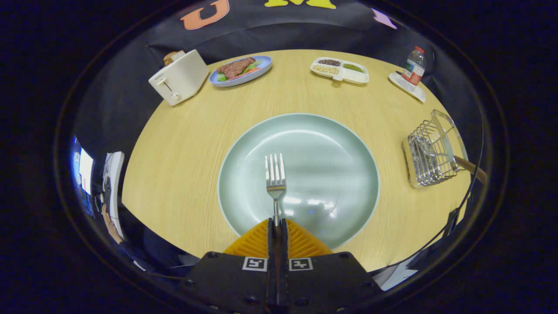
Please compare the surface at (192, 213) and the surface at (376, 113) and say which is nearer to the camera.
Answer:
the surface at (192, 213)
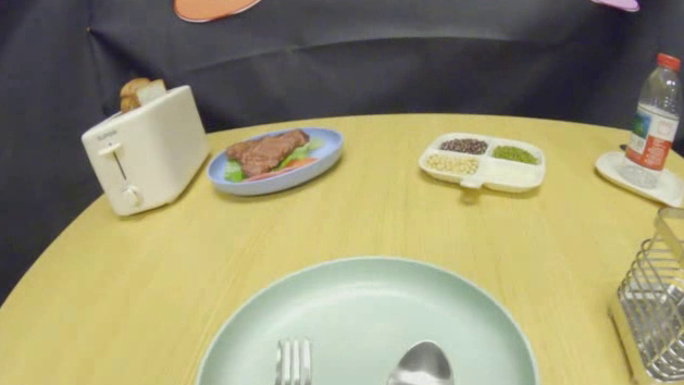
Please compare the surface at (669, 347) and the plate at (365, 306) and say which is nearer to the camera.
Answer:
the surface at (669, 347)
